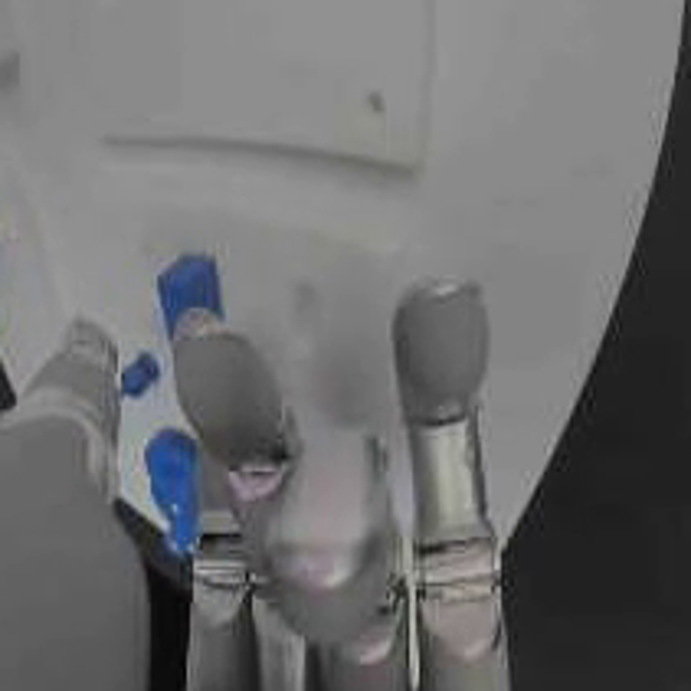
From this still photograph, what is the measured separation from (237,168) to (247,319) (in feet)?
0.12

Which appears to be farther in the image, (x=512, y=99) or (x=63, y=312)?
(x=63, y=312)

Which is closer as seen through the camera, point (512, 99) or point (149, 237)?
point (512, 99)

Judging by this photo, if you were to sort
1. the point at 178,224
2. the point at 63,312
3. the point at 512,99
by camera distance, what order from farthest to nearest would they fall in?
1. the point at 63,312
2. the point at 178,224
3. the point at 512,99

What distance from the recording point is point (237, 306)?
14.0 centimetres

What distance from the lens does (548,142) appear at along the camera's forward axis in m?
0.10

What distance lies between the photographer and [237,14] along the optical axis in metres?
0.10

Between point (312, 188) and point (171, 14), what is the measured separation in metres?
0.05

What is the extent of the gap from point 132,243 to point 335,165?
77mm

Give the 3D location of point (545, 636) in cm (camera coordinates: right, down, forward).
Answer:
(8.8, 8.7, 16.4)

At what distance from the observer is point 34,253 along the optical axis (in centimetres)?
17.2

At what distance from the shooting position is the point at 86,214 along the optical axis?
15.0 centimetres

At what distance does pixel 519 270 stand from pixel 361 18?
5.9 cm

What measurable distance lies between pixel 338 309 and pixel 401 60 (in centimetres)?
5.6

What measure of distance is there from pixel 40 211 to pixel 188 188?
82mm

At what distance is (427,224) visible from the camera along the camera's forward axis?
4.62 inches

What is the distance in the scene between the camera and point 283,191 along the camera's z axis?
124 millimetres

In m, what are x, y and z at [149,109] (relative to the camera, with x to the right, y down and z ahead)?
(-0.053, -0.059, 0.121)

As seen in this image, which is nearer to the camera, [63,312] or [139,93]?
[139,93]

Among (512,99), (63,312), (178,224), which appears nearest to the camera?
(512,99)

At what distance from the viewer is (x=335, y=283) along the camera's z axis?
126 mm

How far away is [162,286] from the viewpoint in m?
0.12

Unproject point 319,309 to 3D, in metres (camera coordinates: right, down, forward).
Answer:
(-0.007, -0.008, 0.131)
